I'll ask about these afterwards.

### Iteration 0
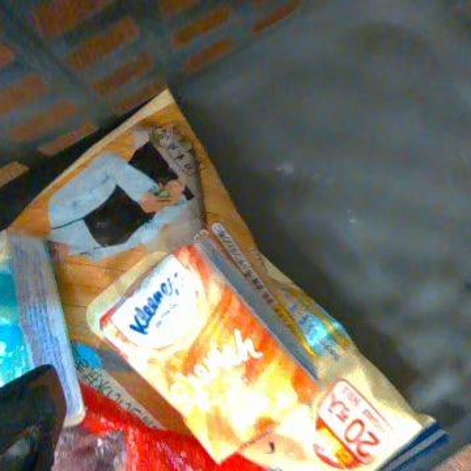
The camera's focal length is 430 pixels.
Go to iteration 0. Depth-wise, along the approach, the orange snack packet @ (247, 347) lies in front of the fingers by 2.0 in.
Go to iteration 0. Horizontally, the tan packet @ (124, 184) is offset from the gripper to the left.

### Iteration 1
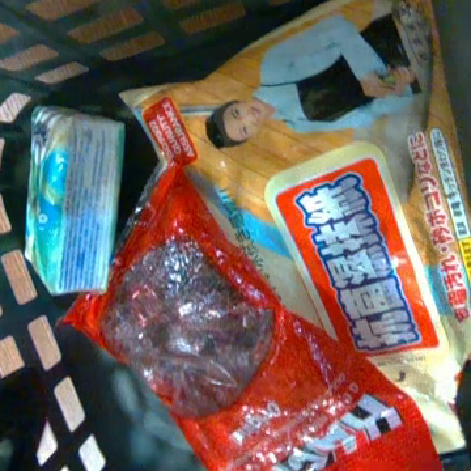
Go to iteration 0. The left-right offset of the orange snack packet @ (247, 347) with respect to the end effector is 0.4 in to the left.
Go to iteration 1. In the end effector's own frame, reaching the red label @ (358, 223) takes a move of 1.7 in to the right, 0.1 in up and 3.3 in forward.
